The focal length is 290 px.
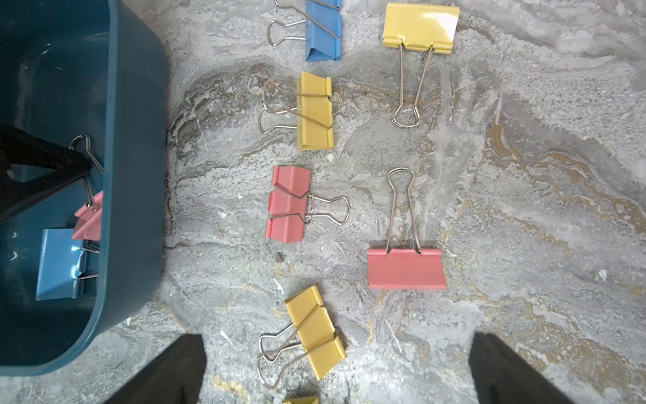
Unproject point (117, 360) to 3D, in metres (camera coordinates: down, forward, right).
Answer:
(0.117, 0.252, -0.162)

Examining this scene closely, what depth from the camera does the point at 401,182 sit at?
0.705 ft

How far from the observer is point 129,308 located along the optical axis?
20.6cm

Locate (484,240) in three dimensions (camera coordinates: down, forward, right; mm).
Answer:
(25, 204, 115)

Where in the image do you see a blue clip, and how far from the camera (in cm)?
[59,263], 24.5 cm

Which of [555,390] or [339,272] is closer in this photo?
[555,390]

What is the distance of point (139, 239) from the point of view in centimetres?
21.0

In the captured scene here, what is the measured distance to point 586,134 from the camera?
192 millimetres

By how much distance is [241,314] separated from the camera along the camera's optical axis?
234 mm

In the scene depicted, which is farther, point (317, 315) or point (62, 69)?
point (62, 69)

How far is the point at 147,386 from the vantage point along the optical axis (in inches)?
2.86

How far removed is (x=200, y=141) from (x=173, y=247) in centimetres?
8.3

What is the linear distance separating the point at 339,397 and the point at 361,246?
0.333 feet

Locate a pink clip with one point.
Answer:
(88, 218)

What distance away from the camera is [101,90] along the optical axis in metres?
0.26

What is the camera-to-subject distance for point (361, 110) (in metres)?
0.22

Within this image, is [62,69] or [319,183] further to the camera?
[62,69]

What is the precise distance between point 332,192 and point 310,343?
0.10 metres

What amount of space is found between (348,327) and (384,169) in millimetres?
111
